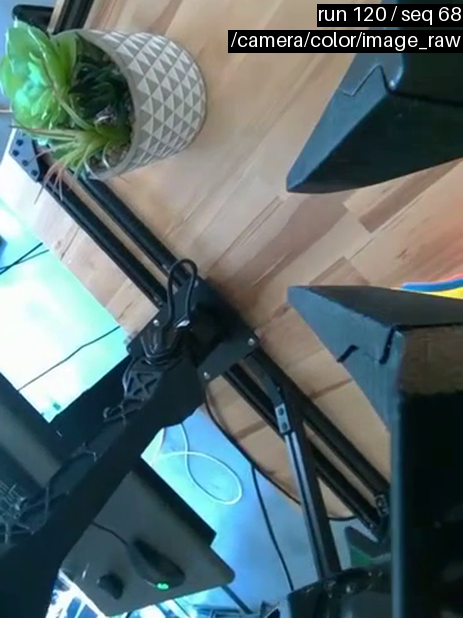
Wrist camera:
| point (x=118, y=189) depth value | 56 cm |
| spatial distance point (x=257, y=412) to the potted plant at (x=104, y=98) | 45 cm |
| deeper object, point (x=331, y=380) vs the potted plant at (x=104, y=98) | point (x=331, y=380) |
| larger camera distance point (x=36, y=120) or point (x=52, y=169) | point (x=52, y=169) |
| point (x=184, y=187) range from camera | 51 cm |
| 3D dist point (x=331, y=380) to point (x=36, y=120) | 44 cm |
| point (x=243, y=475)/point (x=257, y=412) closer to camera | point (x=257, y=412) |
